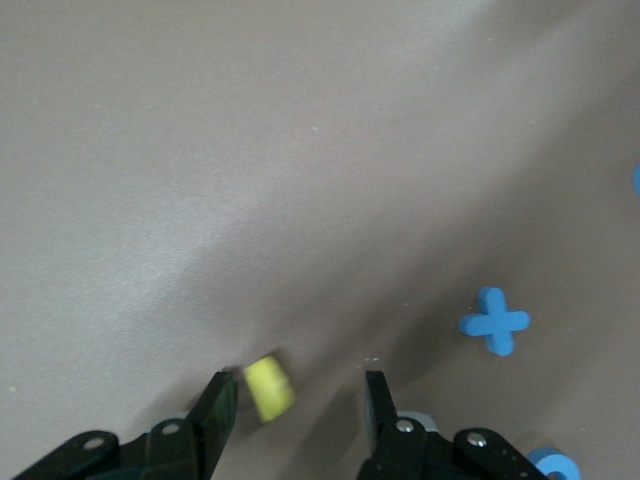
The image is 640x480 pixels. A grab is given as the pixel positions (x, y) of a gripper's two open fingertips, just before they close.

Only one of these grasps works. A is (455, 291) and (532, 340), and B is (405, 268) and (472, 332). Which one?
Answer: A

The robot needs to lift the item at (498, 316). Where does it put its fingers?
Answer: [[474, 241], [516, 397]]

